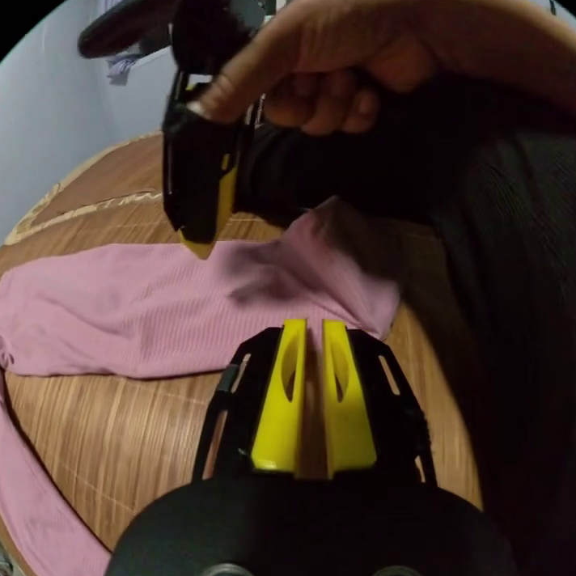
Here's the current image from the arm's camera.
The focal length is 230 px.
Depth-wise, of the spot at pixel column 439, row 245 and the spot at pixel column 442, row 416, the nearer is the spot at pixel column 442, row 416.
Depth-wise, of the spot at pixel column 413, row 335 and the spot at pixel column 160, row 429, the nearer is the spot at pixel column 160, row 429.
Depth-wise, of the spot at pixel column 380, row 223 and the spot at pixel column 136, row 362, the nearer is the spot at pixel column 136, row 362.
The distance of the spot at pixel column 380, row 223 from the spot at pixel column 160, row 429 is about 377 millimeters.
